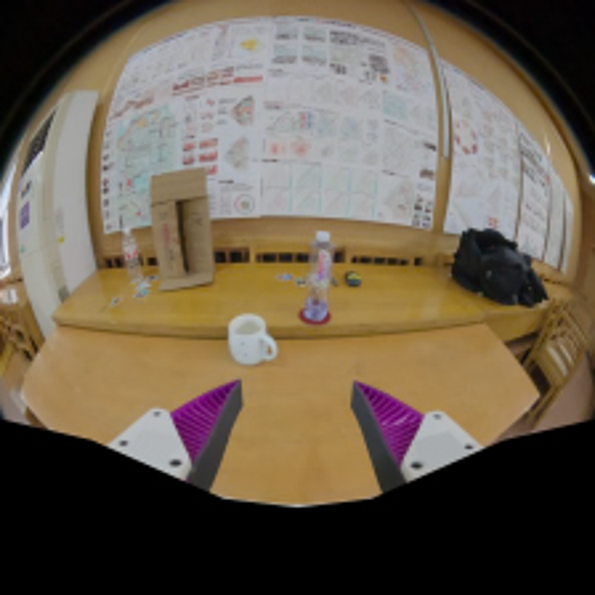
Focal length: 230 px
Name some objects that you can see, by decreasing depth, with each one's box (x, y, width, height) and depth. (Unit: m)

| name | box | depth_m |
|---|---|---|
| tape measure | [345, 271, 16, 16] | 0.816 |
| clear plastic bottle | [122, 228, 21, 56] | 0.719 |
| brown cardboard box | [151, 167, 64, 123] | 0.685 |
| clear plastic bottle | [303, 231, 32, 90] | 0.561 |
| white mug | [228, 313, 51, 51] | 0.495 |

